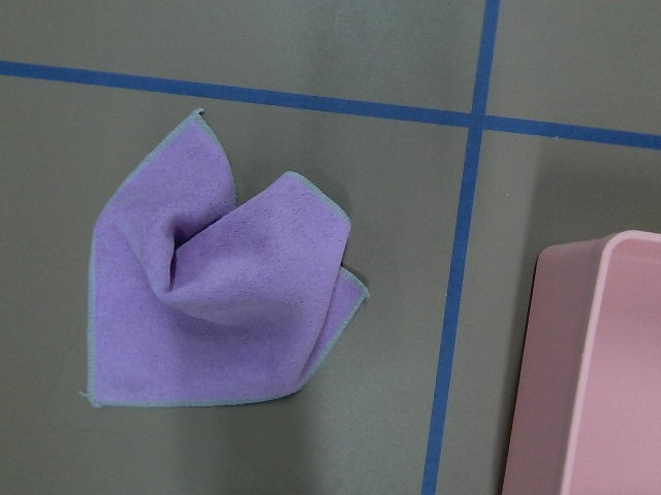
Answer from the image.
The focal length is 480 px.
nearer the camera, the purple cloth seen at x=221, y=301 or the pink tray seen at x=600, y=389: The purple cloth.
